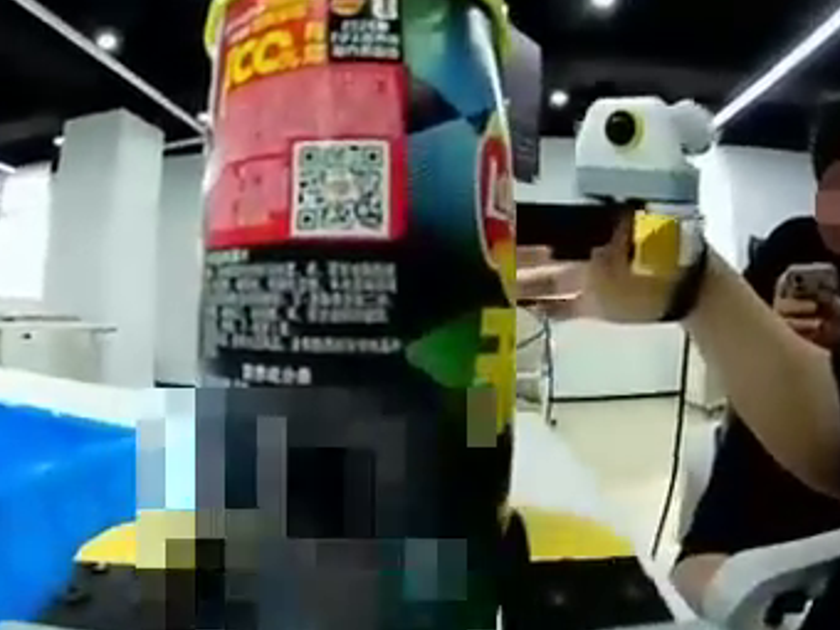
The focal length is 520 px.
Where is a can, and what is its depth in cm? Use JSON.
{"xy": [357, 240], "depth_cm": 8.1}
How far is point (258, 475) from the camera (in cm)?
7.9
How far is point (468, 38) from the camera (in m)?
0.091
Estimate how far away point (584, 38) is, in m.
3.181
